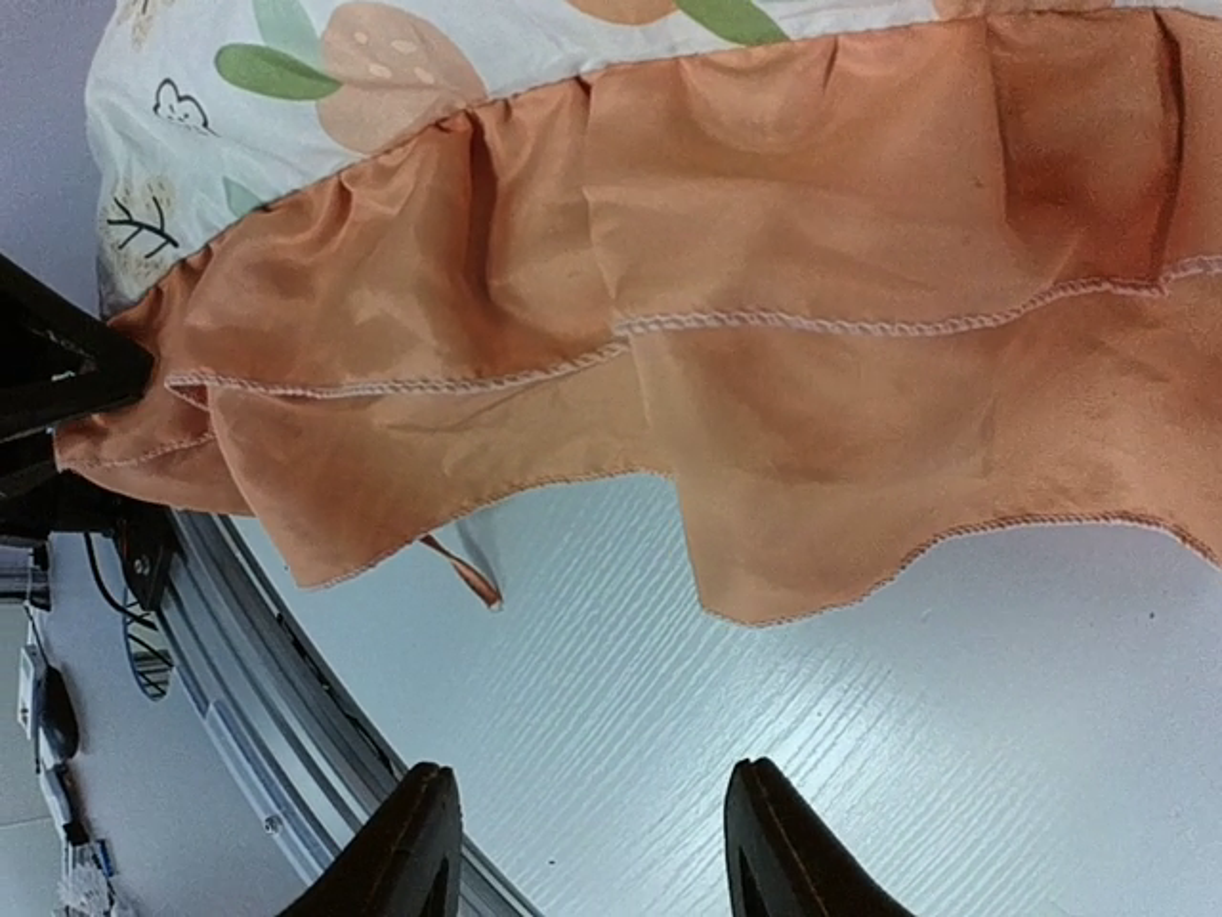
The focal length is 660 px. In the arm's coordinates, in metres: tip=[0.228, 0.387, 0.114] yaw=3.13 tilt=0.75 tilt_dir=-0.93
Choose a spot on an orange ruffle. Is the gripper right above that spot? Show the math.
Orange ruffle: pixel (881, 287)
Going straight down, the gripper lands at: (777, 657)
Error right in the image: about 0.044 m
Error up in the image: about 0.079 m
Image right, in the arm's axes = (cos(yaw), sin(yaw)) = (cos(3.13), sin(3.13)) = (-1.000, 0.012)
Image up, in the arm's axes = (-sin(yaw), cos(yaw)) = (-0.012, -1.000)
Move = error right * image right + error up * image up = 0.044 * (-1.000, 0.012) + 0.079 * (-0.012, -1.000) = (-0.045, -0.078) m
Goal = tip + move = (0.228, 0.387) + (-0.045, -0.078) = (0.183, 0.309) m
Length of the move = sqrt((-0.045)^2 + (-0.078)^2) = 0.090 m
Lined up (within 0.02 m)? 0.090 >= 0.02, so no
